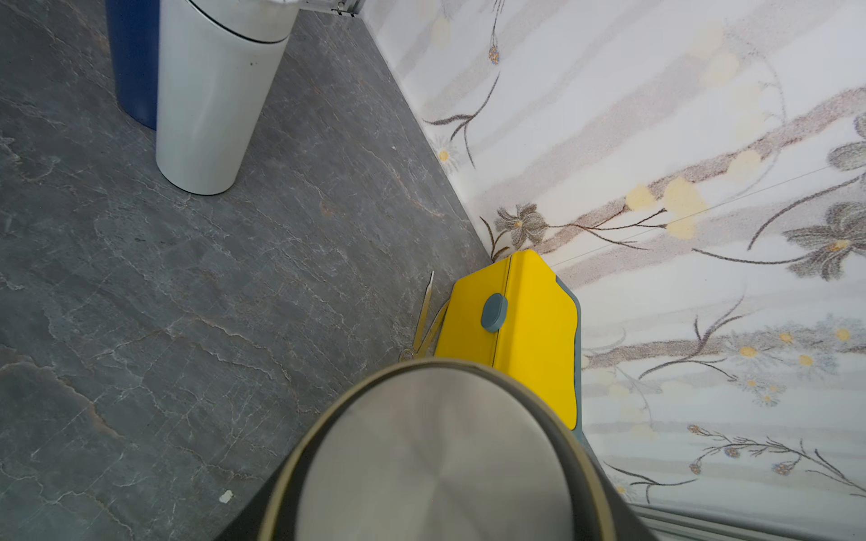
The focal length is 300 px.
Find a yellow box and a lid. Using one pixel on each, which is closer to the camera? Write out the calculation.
Yellow box: at (533, 348), depth ≈ 34.8 cm
Lid: at (257, 19), depth ≈ 16.2 cm
Compare the depths: 16.2 < 34.8
Answer: lid
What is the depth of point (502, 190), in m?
0.57
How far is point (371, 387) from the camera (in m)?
0.08
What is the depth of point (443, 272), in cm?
48.7
